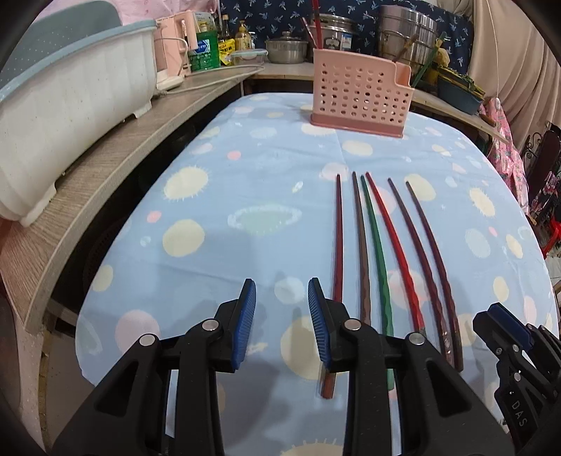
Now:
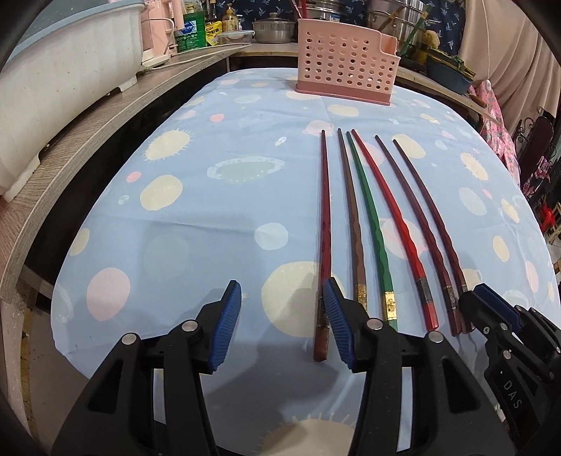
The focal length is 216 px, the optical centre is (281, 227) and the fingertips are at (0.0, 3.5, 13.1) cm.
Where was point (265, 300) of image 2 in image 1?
[283, 348]
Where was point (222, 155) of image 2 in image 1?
[241, 201]
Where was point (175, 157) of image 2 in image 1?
[194, 199]
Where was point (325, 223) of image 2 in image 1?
[338, 278]
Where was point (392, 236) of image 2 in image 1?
[397, 288]
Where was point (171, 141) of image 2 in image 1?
[189, 180]
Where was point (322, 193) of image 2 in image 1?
[336, 246]
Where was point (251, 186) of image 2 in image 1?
[269, 238]
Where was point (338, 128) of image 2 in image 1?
[353, 171]
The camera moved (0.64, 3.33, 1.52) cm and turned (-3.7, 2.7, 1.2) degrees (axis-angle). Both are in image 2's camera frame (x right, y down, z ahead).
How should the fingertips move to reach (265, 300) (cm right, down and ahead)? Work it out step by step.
In image 1: (283, 348)
Lens distortion: too large to triangulate
Depth by eye ≈ 12.8 cm
Right of the camera ≈ -1.0 cm
Down from the camera ≈ 4.5 cm
From the fingertips = (right, down, depth) − fingertips = (-1.0, 4.5, 12.8) − (0.0, 3.5, 13.1) = (-1.0, 1.0, -0.3) cm
If I closed now, would that point be between the fingertips? yes
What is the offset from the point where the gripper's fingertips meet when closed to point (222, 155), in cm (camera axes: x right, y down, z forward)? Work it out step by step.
In image 1: (241, 201)
Lens distortion: too large to triangulate
Depth by eye ≈ 21.2 cm
Right of the camera ≈ -6.2 cm
Down from the camera ≈ -7.5 cm
From the fingertips = (right, down, depth) − fingertips = (-6.2, -7.5, 21.2) − (0.0, 3.5, 13.1) = (-6.2, -11.0, 8.1) cm
If I closed now, would that point be between the fingertips? no
